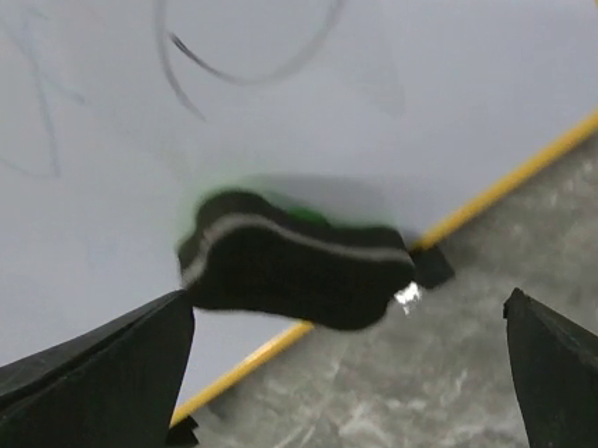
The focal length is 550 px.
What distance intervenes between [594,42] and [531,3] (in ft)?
0.084

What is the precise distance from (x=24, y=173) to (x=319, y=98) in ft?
0.299

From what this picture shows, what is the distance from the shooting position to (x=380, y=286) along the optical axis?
0.175 m

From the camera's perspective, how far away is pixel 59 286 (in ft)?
0.669

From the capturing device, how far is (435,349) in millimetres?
230

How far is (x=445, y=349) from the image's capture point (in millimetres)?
228

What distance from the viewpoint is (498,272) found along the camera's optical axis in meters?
0.213

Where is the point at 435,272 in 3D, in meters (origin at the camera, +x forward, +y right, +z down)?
(0.205, 0.052, 0.019)

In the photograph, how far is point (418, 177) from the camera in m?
0.182

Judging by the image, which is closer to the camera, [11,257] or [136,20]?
[136,20]

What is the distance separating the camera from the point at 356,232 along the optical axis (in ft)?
0.584

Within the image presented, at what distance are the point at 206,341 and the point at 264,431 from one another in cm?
7.5

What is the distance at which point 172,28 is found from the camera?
14.9 cm

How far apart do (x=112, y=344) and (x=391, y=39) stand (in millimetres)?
108

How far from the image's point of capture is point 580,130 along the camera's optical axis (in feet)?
0.573

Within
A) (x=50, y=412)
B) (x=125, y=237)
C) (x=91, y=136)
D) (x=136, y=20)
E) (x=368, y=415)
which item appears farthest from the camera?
(x=368, y=415)

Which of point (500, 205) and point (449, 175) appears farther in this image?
point (500, 205)

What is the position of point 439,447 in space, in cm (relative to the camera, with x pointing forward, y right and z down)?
(23.7, 6.2, 10.0)

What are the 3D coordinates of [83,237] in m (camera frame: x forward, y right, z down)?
(0.191, -0.071, 0.005)

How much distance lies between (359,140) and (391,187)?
0.022 m

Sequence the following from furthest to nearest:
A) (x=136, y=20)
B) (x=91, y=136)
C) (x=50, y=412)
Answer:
(x=91, y=136) → (x=136, y=20) → (x=50, y=412)

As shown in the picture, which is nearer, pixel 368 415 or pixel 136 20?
pixel 136 20
